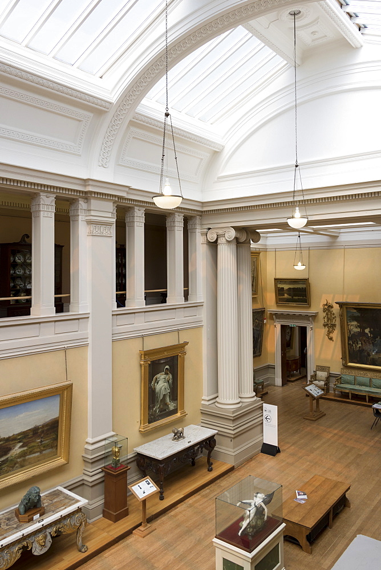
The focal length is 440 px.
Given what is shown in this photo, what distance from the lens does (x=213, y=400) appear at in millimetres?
11398

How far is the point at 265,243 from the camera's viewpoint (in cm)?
1880

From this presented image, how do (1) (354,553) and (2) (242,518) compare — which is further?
(2) (242,518)

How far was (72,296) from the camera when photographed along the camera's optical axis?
830cm

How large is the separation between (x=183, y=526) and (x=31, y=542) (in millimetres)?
2861

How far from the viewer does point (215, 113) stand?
10.2 m

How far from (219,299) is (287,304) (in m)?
7.69

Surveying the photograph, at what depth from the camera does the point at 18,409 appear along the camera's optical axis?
23.5ft

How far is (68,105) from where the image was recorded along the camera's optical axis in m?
7.40

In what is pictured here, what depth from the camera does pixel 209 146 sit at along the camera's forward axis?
10.5 metres

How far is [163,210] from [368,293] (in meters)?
9.52

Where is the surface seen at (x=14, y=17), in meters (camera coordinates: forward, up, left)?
(6.14, 3.72, 2.44)

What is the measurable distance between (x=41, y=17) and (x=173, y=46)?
2023 millimetres

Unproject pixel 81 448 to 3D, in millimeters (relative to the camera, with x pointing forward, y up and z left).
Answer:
(8219, -3033, 2017)

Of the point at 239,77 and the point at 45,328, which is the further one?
the point at 239,77

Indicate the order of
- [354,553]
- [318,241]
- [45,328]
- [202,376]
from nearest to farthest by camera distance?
[354,553] → [45,328] → [202,376] → [318,241]

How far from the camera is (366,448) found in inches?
465

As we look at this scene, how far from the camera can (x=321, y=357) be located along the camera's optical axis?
1738 centimetres

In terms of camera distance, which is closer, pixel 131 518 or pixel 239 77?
pixel 131 518

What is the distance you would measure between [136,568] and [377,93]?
31.2 feet

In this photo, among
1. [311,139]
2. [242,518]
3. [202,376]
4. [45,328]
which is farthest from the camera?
[202,376]

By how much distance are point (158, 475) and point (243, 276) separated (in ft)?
17.2

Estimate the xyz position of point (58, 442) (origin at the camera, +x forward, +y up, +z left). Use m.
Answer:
(7.76, -2.75, 2.31)
